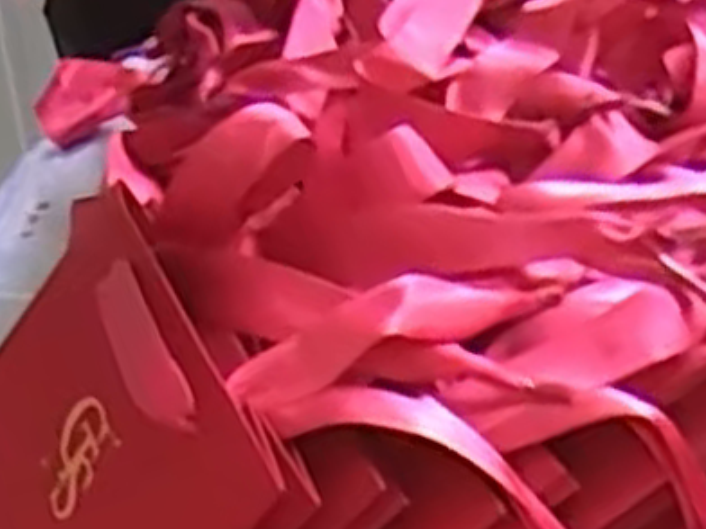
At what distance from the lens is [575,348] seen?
354mm

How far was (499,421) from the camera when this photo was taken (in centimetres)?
33.2

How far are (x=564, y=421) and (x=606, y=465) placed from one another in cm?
1.4

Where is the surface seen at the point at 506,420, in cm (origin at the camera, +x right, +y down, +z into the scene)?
(3.7, 3.8, 33.2)

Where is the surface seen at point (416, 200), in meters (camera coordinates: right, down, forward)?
(0.016, -0.017, 0.369)

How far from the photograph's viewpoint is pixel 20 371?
392mm

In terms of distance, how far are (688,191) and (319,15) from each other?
15.7cm

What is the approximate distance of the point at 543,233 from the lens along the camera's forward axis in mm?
365

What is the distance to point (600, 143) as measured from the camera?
1.446 ft

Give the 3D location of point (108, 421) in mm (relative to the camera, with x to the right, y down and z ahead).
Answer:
(-63, 41, 339)

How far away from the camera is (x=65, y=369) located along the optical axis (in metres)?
0.365

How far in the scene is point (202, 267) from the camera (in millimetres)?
356

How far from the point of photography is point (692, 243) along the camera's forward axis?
0.396m

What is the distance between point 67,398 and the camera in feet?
1.176
